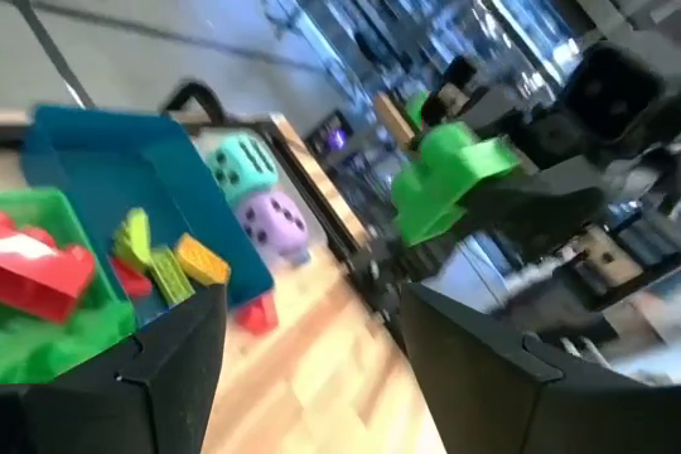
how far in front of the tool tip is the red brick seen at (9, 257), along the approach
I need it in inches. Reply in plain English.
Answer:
Depth-wise, along the approach, the red brick seen at (9, 257) lies in front of the fingers by 6.2 in.
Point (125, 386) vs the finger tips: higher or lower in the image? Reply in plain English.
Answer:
In the image, point (125, 386) appears lower than the finger tips.
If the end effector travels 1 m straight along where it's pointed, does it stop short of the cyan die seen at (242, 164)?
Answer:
No
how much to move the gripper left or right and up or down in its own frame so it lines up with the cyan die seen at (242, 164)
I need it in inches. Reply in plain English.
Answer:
To center the cyan die seen at (242, 164) on the tool axis, the gripper moves 2.5 in to the left and 1.8 in down.
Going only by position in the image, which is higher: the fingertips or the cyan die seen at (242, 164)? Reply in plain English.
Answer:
In the image, the cyan die seen at (242, 164) appears higher than the fingertips.
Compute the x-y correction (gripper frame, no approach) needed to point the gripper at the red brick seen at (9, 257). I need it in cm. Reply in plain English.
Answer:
The in-plane displacement from the gripper axis to the red brick seen at (9, 257) amounts to 19.9 cm to the left and 5.7 cm down.
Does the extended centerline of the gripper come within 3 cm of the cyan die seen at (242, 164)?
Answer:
No
